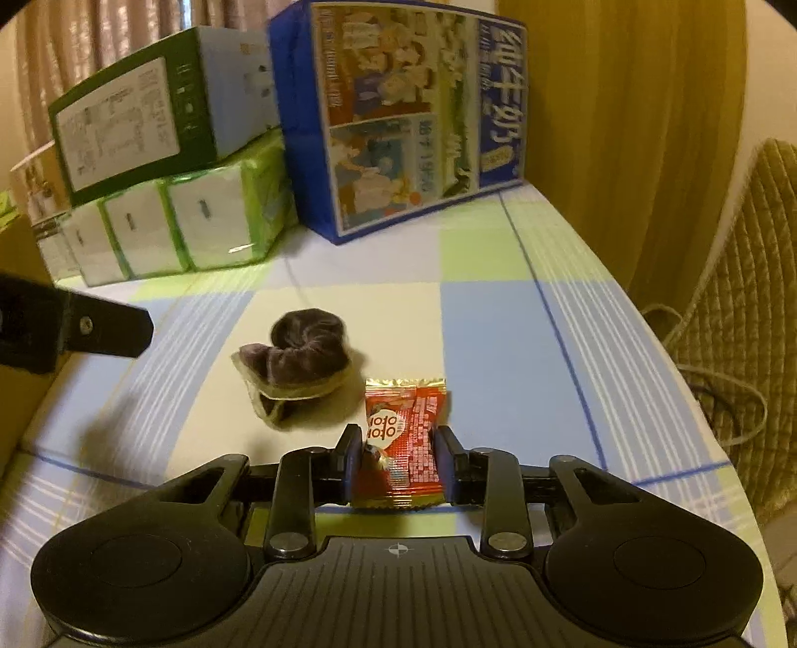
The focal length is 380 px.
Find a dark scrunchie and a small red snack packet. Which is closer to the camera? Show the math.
Dark scrunchie: at (308, 352), depth ≈ 17.9 cm
Small red snack packet: at (397, 475), depth ≈ 13.7 cm
Comparison: 13.7 < 17.9
Closer to the camera: small red snack packet
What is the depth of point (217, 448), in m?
0.179
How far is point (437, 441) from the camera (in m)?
0.133
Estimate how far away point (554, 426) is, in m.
0.180
